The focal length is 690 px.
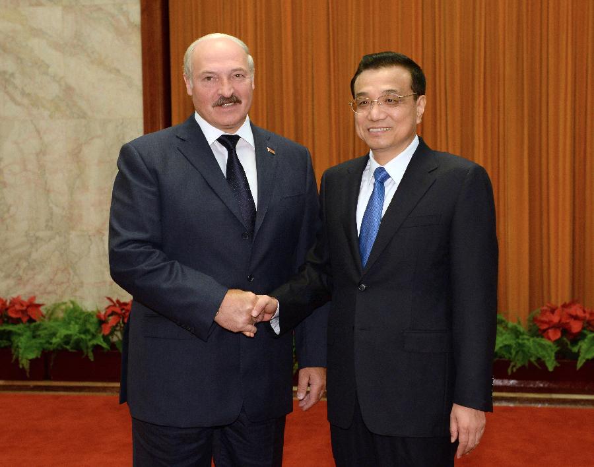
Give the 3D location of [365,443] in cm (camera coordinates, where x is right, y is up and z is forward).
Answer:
(20, -61, 199)

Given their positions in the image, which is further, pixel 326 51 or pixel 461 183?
pixel 326 51

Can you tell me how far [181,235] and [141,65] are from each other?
13.0 ft

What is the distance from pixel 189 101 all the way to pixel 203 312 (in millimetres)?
4071

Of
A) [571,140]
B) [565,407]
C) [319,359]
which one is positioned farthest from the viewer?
[571,140]

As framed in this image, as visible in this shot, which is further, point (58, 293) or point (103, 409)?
point (58, 293)

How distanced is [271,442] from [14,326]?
3764 millimetres

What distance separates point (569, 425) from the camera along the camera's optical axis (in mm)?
4031

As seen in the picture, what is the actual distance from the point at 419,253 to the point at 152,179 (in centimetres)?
84

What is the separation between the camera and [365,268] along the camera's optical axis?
198 centimetres

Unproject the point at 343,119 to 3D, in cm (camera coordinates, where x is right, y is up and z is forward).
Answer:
(38, 94, 561)

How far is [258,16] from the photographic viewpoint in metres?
5.63

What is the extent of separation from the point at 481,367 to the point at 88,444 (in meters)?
2.66

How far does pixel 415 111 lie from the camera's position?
6.92ft

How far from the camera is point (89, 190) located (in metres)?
5.79

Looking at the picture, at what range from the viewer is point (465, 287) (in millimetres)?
1894

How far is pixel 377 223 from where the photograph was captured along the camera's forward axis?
2.02 metres

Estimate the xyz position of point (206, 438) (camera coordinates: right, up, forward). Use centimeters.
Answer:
(-28, -64, 215)

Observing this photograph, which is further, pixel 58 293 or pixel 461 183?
pixel 58 293

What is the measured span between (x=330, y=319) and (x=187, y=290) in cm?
45

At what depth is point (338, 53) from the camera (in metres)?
5.57

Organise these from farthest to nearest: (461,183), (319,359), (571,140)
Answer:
(571,140) > (319,359) > (461,183)

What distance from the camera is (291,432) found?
392 cm
